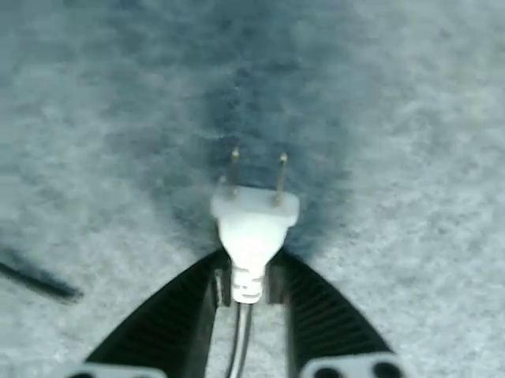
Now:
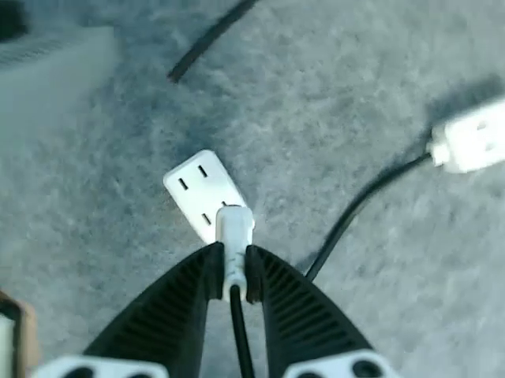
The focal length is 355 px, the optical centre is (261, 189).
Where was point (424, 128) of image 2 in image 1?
out of view
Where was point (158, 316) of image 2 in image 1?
on the gripper
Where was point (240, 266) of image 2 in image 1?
moved
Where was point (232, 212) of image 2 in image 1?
moved
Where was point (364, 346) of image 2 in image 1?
on the gripper
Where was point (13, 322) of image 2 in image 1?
out of view
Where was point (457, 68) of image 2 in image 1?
out of view
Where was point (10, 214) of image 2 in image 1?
out of view
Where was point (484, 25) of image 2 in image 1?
out of view
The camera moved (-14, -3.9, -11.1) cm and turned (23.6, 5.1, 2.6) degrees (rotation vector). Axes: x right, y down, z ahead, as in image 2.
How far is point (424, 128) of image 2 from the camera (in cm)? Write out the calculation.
Same point in image 1: out of view, so can't triangulate
Estimated depth ≈ 20.1 cm
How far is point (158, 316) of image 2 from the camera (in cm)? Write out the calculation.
Same point in image 1: it moves with the camera, so can't triangulate
Estimated depth ≈ 9.2 cm
